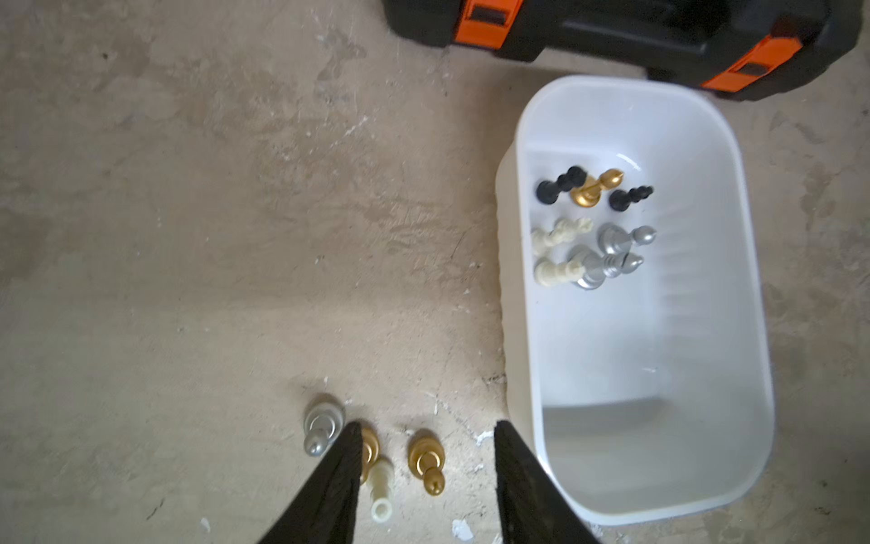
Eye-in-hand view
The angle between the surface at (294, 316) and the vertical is 90 deg.
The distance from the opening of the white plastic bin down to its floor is 64 millimetres.
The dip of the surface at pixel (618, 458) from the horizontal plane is 82 deg.
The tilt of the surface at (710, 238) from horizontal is 84 deg.
